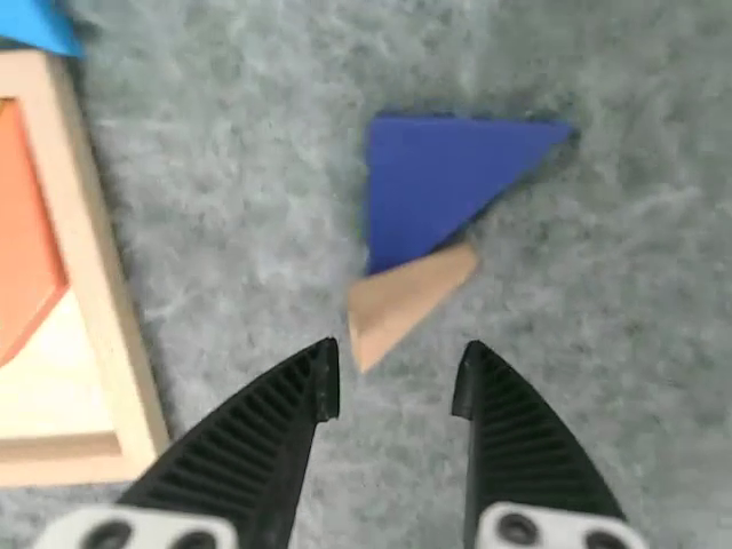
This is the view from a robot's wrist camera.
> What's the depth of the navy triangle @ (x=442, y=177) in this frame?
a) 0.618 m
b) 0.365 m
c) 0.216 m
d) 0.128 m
d
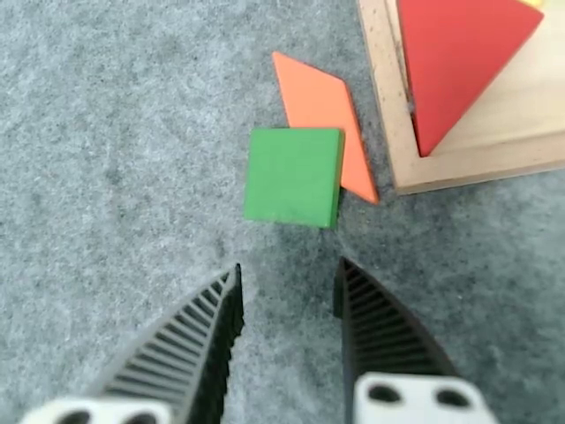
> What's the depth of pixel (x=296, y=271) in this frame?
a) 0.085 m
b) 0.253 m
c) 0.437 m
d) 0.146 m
d
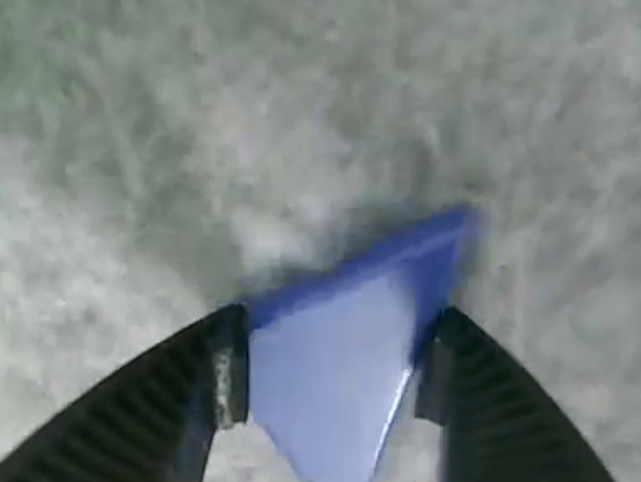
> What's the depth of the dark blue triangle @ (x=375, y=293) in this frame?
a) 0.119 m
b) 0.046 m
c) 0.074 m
a
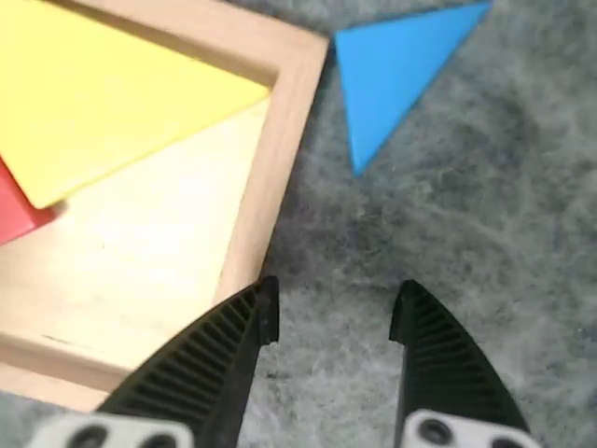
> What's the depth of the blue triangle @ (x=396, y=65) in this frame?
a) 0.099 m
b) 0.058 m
a
